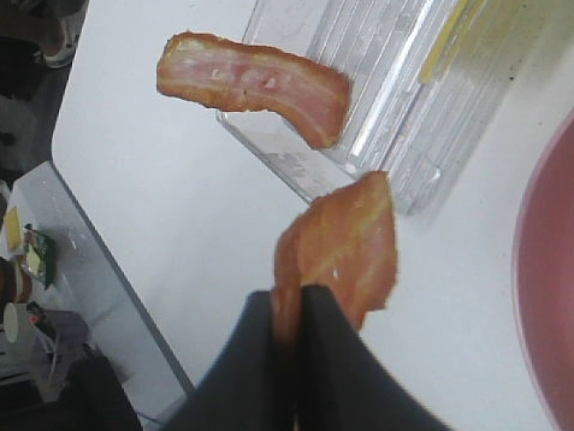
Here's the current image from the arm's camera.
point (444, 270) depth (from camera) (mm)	314
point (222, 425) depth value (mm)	75
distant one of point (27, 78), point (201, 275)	point (27, 78)
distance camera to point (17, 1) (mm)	1899
